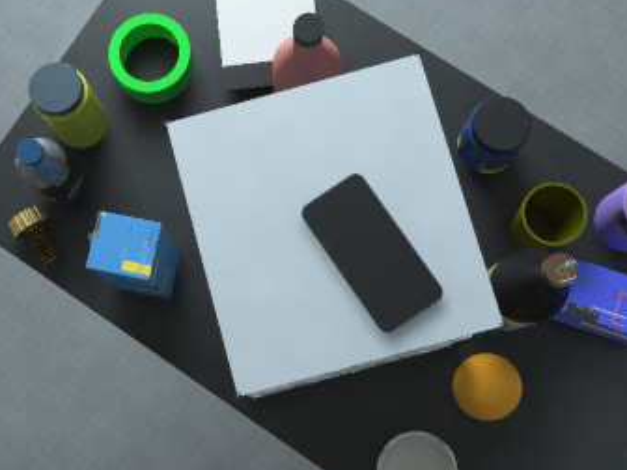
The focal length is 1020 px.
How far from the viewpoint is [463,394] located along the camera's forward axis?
118.7 cm

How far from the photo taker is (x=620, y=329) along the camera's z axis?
118.7cm

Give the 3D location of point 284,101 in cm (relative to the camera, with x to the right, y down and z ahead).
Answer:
(-2.8, -12.9, 99.2)

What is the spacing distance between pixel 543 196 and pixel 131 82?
1.681ft

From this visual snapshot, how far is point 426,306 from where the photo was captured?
3.130 feet

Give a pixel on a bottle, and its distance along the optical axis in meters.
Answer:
(49,170), 1.151 meters

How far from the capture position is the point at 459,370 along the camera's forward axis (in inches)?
47.37

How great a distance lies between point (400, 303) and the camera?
95.4cm

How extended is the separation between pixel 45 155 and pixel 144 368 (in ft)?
3.216

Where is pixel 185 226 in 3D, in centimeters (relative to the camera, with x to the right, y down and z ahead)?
(-16.0, -1.1, 127.2)

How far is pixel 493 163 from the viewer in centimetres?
122.9

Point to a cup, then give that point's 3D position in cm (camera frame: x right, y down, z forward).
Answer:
(549,217), at (28.3, -2.1, 126.6)

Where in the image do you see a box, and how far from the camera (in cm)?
(133, 254), 107.9 cm

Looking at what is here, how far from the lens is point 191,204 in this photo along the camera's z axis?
0.974 m

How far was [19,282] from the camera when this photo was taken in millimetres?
2073
